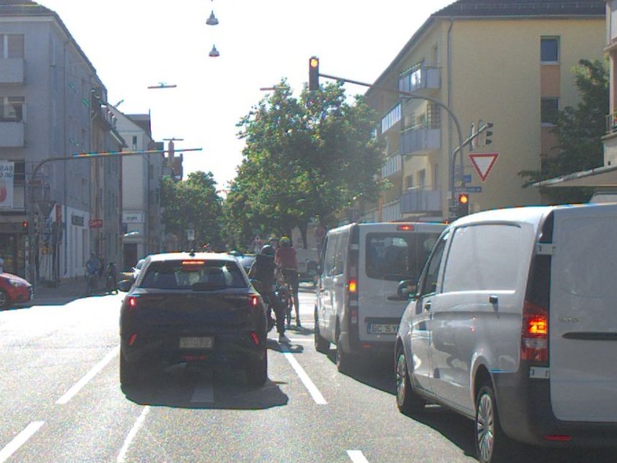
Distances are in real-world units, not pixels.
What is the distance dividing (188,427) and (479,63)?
159 ft

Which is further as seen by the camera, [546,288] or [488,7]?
[488,7]

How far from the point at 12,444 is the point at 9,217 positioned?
4716 cm

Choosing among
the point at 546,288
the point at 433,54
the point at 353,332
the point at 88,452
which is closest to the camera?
the point at 546,288

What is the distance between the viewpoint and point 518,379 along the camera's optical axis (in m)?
8.10

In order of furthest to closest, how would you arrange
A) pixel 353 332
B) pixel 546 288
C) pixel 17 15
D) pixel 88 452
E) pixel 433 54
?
pixel 433 54 → pixel 17 15 → pixel 353 332 → pixel 88 452 → pixel 546 288

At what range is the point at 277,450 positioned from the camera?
9417mm

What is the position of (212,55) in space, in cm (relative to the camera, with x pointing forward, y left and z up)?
(4338, 350, 609)

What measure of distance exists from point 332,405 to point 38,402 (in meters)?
3.08

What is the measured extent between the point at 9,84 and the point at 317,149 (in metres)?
16.2

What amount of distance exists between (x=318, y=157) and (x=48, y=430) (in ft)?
173

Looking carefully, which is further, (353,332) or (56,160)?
(56,160)

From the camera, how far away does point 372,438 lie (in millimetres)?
10154

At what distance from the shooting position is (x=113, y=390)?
44.1 ft

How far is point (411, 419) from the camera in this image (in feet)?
37.7

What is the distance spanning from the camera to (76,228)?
216 ft

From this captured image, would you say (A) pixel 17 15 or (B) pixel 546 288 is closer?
(B) pixel 546 288

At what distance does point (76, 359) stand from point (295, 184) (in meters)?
52.8

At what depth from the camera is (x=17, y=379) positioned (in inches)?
579

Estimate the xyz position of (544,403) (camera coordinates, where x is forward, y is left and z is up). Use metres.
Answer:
(7.82, -1.52, -1.06)

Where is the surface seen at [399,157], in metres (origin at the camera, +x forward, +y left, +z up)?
(70.73, -5.27, 4.10)

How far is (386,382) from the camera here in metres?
14.7

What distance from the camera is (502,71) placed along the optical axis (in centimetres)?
5721
